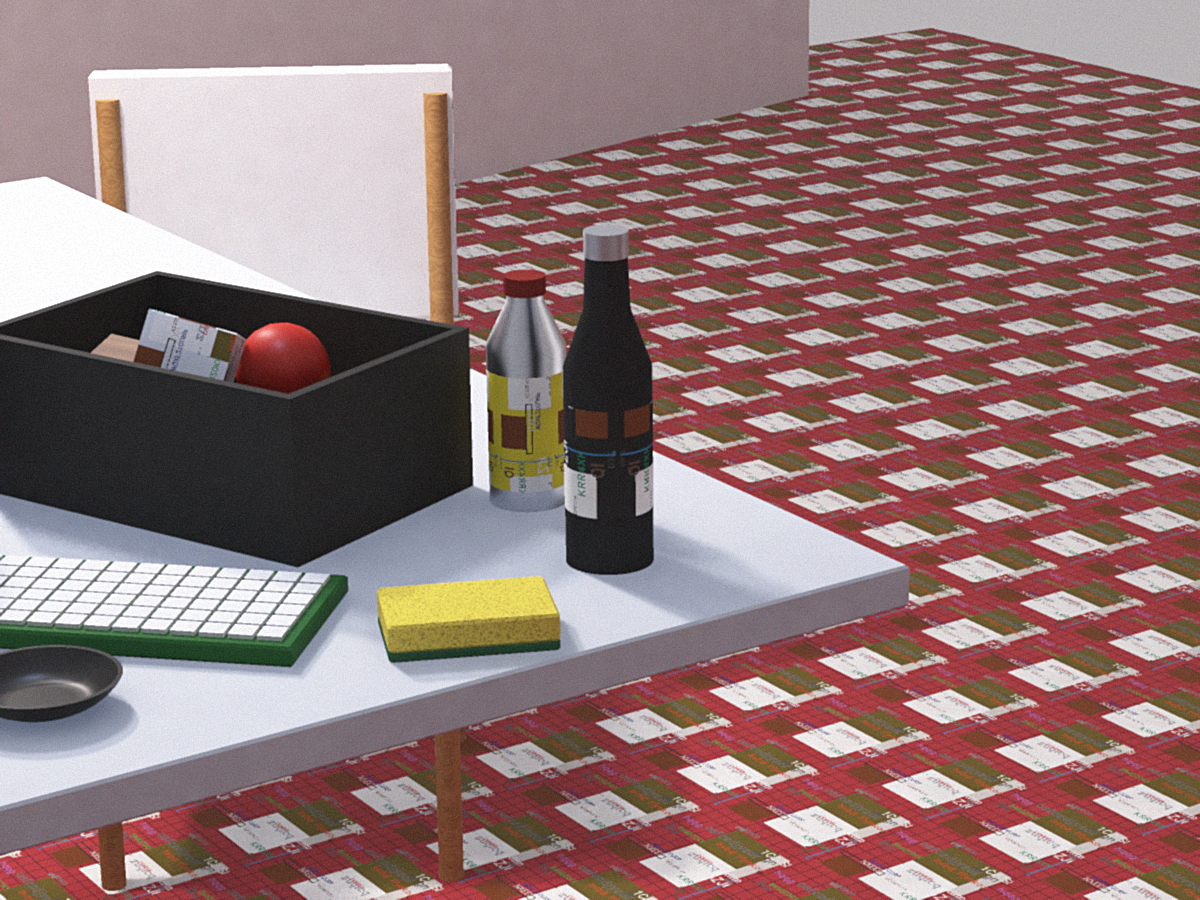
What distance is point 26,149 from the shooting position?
5.712m

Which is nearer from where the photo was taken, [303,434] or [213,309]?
[303,434]

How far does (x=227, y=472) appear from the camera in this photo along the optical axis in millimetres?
2059

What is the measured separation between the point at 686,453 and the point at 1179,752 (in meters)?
1.305

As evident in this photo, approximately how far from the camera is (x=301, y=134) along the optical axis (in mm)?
3517

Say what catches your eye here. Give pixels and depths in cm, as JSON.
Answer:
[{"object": "box", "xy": [189, 347], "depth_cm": 212.7}, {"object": "bottle", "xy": [525, 399], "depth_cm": 211.9}]

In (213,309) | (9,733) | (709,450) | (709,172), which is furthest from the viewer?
(709,172)

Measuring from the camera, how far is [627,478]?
2.006m

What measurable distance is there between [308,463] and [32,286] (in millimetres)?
788

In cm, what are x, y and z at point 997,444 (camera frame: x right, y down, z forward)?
(63.8, -0.9, 484.0)

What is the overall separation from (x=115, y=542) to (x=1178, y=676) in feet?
7.037

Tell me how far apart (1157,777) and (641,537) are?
5.793 ft

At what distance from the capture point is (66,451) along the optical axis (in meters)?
2.144

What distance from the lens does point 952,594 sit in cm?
421.7

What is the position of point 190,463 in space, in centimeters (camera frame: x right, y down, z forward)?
(-28.2, 0.9, 207.7)

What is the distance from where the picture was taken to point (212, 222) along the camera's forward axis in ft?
11.635

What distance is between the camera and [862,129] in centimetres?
705.0

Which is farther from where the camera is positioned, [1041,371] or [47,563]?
[1041,371]
